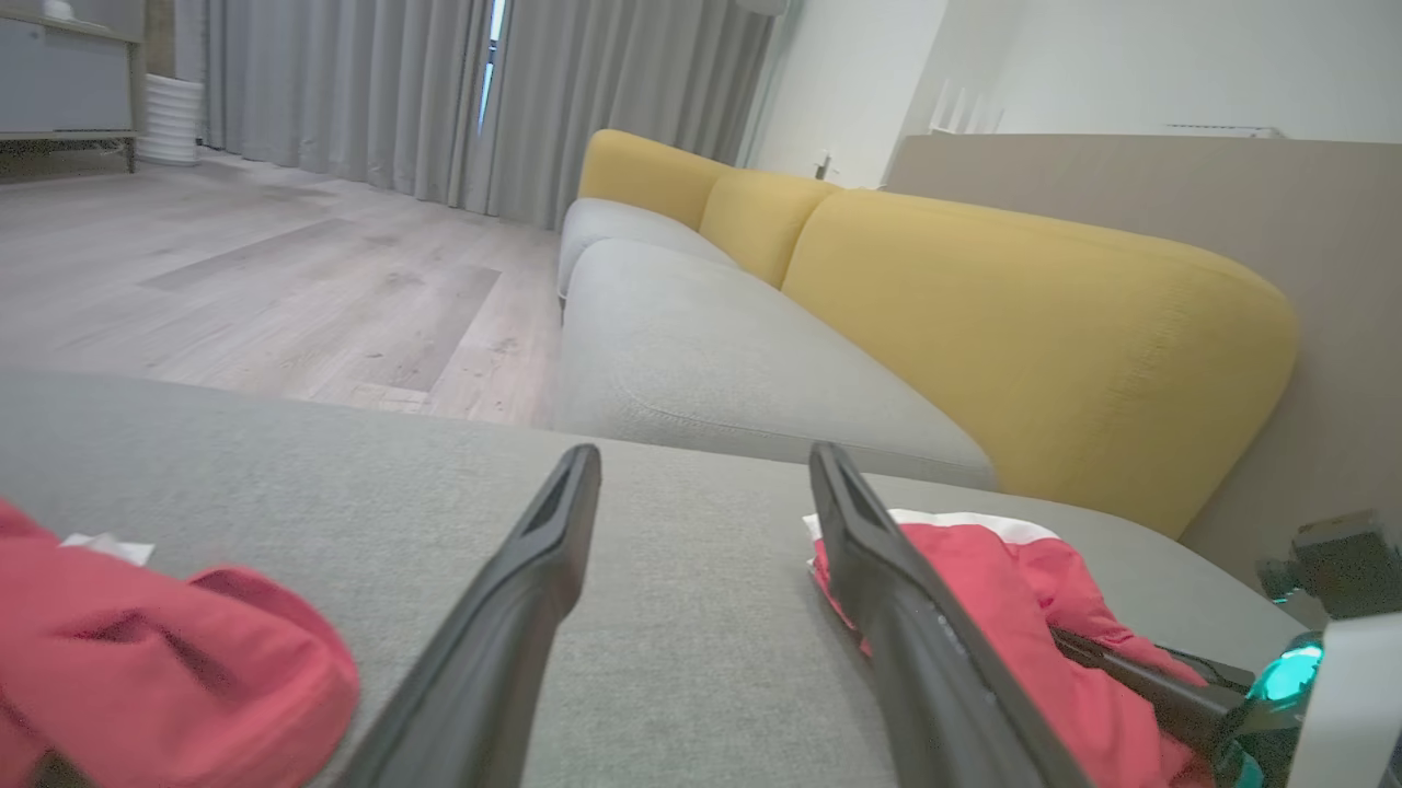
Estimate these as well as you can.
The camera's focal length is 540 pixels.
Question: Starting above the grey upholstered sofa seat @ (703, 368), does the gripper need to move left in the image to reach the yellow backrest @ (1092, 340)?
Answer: no

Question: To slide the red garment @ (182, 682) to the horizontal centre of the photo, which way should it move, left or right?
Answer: right

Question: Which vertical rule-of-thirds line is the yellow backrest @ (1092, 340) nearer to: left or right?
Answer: right

